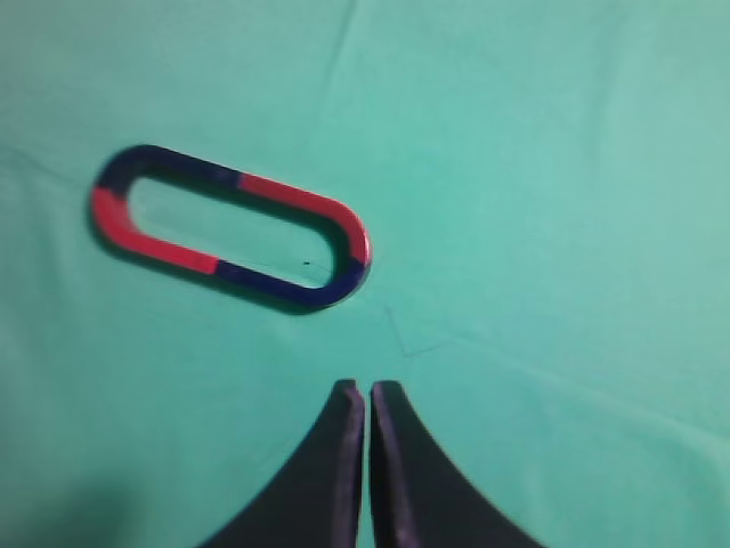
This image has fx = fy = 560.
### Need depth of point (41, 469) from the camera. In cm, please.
approx. 36.0 cm

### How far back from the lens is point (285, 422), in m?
approx. 0.341 m

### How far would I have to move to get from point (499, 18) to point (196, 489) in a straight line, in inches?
approx. 13.6 in

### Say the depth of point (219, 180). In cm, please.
approx. 35.5 cm

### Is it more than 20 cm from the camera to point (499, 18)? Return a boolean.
true

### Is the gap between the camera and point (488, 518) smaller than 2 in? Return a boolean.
false

